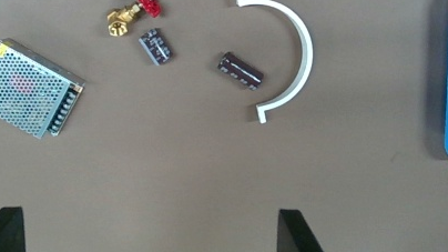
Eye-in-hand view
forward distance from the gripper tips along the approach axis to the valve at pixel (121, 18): 0.433 meters
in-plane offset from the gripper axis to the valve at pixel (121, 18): left 0.067 meters, up 0.095 meters
